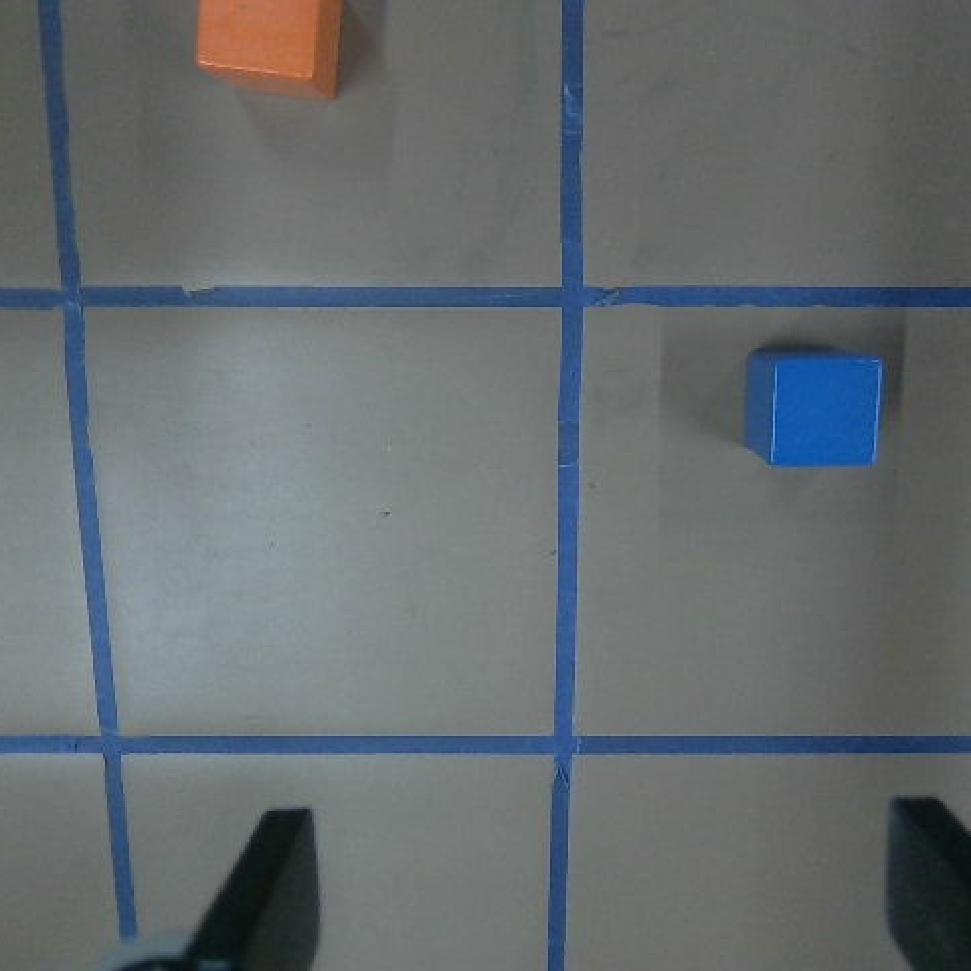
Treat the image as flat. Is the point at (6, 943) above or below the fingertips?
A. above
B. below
B. below
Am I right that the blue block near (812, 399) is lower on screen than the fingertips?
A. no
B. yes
A. no
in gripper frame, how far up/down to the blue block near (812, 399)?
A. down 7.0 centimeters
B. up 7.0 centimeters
B. up 7.0 centimeters
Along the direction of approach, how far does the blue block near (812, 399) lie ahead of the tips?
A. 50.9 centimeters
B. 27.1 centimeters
B. 27.1 centimeters
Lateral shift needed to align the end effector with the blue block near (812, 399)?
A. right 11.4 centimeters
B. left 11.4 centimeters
A. right 11.4 centimeters
